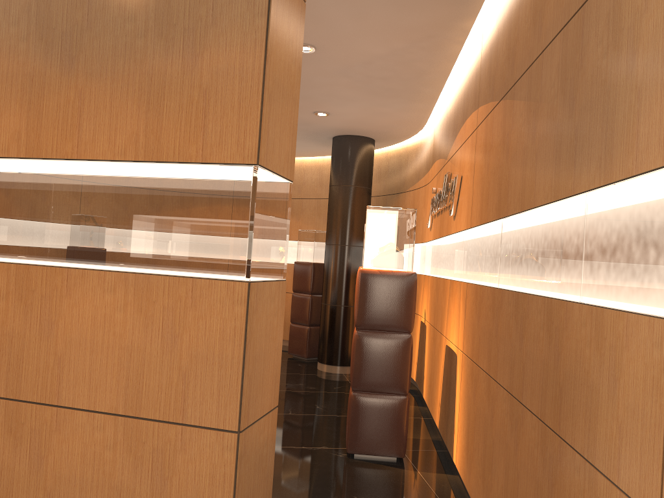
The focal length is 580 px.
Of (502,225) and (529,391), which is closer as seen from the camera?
(529,391)

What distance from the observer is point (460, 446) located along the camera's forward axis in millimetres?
4096

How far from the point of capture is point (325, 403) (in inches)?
245

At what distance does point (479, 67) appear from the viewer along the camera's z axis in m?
4.32

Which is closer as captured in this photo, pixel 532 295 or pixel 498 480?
pixel 532 295

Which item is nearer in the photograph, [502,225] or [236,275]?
[236,275]

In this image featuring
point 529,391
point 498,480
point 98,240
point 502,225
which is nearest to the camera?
point 98,240

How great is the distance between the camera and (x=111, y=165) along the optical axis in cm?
212

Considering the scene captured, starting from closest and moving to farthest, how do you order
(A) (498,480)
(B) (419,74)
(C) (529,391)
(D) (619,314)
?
(D) (619,314) < (C) (529,391) < (A) (498,480) < (B) (419,74)

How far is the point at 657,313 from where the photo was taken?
60.4 inches

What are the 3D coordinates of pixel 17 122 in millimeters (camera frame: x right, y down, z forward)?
(-1213, -488, 2215)

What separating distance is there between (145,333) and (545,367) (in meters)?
1.60

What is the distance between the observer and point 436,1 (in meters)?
3.83

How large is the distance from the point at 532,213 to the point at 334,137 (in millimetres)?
5673

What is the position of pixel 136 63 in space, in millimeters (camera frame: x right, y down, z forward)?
(-716, -678, 2105)

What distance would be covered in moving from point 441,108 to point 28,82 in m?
4.95

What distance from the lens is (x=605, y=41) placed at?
1.99m

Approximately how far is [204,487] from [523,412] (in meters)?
1.48

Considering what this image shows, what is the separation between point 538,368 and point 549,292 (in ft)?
1.12

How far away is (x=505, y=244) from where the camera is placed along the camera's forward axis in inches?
126

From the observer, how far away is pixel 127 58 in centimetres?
211

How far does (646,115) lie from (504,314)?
1622 millimetres

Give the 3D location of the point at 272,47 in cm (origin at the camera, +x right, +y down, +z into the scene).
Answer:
(-21, -71, 204)
